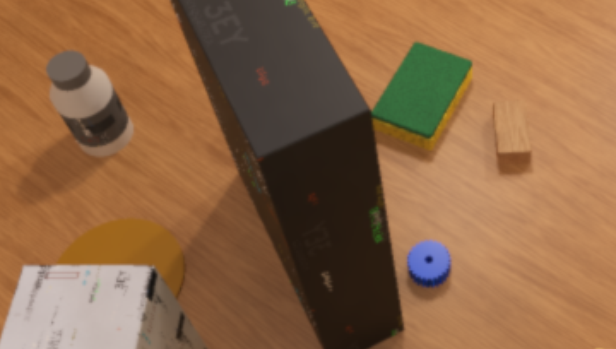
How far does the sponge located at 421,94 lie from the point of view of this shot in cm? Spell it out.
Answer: Seventy-seven centimetres
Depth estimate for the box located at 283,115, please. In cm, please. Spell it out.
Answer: Forty-five centimetres
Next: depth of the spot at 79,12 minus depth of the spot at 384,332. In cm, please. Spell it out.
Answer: Twenty-three centimetres
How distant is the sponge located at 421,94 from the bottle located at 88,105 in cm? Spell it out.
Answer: Twenty-seven centimetres
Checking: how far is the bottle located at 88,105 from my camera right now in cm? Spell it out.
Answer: Seventy-six centimetres
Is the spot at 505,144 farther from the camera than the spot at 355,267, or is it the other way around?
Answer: The spot at 505,144
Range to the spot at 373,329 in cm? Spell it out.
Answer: Sixty-six centimetres
